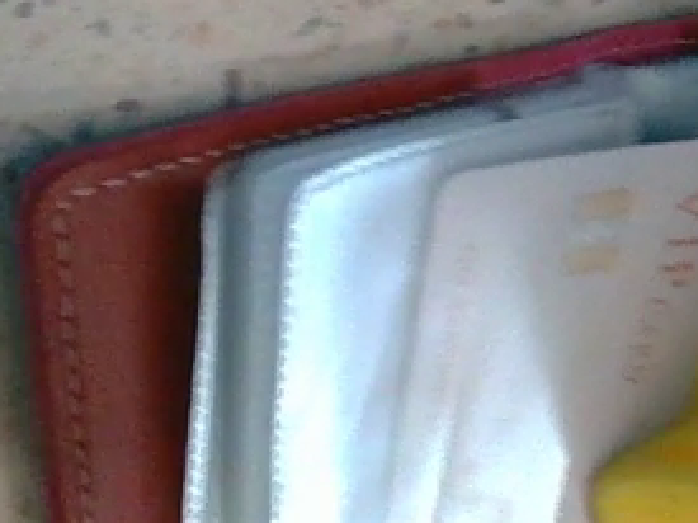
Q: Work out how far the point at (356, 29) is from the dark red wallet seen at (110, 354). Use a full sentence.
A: The direct distance between the point at (356, 29) and the dark red wallet seen at (110, 354) works out to 4.5 cm.
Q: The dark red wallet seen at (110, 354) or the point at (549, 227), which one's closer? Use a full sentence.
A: Looking at the point at (549, 227) and the dark red wallet seen at (110, 354), what sits nearer the lens is the dark red wallet seen at (110, 354).
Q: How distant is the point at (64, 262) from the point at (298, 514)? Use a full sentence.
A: The vector from the point at (298, 514) to the point at (64, 262) has a length of 4.4 cm.
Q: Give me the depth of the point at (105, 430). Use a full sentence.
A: The depth of the point at (105, 430) is 10.5 cm.
